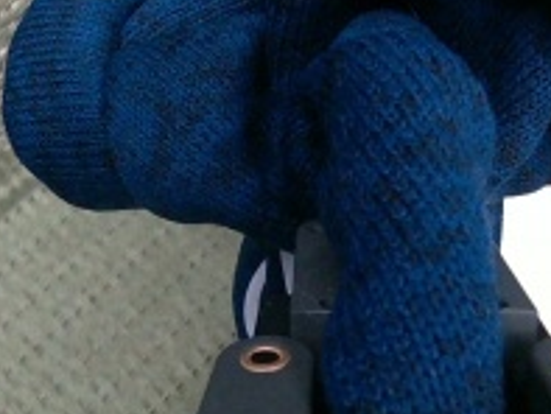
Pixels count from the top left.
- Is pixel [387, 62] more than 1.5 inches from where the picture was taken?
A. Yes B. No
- A
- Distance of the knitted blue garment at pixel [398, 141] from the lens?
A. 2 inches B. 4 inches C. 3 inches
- C
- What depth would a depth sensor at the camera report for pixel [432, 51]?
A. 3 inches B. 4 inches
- A
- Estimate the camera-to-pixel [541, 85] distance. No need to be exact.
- 3 inches
